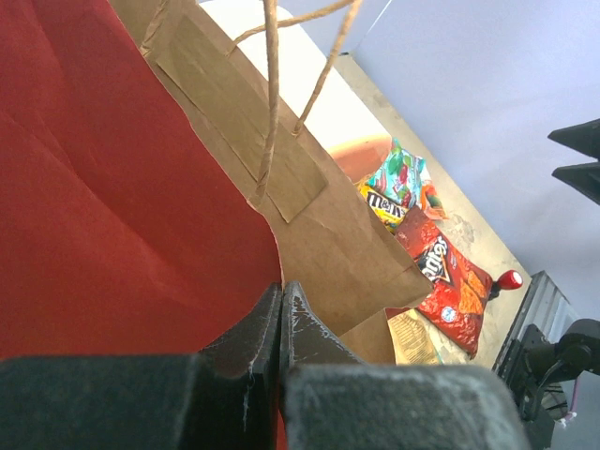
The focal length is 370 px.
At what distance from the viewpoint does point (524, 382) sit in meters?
0.637

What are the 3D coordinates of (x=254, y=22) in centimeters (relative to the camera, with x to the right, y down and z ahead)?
(-4.3, -17.6, 31.0)

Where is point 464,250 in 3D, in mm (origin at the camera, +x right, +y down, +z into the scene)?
(335, 47, 762)

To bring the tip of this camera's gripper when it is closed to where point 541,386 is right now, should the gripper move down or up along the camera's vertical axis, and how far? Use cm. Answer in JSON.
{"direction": "down", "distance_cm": 25.8}

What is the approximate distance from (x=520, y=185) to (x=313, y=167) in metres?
0.805

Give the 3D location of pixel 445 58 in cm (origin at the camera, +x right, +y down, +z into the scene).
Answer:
(32.6, -39.1, 83.5)

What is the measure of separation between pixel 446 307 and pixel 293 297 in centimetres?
55.2

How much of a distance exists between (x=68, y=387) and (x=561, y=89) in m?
0.917

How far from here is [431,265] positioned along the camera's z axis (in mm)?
632

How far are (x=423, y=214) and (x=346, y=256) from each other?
52.0cm

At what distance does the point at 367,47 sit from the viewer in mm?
946

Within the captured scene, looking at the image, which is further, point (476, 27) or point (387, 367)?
point (476, 27)

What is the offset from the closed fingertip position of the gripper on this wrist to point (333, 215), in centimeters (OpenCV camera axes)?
(2.3, -3.2, 4.7)

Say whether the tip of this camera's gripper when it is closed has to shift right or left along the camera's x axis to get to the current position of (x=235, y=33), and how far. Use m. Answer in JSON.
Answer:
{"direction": "left", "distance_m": 0.048}

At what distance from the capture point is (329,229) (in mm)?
195

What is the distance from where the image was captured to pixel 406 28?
86.9 cm

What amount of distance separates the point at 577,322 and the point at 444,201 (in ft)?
1.101

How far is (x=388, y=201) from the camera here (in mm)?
653

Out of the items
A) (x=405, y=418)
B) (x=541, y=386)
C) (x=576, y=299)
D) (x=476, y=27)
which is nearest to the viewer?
(x=405, y=418)

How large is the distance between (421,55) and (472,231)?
43.5cm

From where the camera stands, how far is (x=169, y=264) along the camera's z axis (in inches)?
8.12

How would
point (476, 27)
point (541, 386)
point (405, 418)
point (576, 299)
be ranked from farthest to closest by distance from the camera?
1. point (576, 299)
2. point (476, 27)
3. point (541, 386)
4. point (405, 418)

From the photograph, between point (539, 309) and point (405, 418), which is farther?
point (539, 309)

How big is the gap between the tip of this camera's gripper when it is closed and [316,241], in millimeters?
54

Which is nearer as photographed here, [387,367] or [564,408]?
[387,367]

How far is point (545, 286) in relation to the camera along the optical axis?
0.856 meters

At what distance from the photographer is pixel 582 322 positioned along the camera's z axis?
2.021 ft
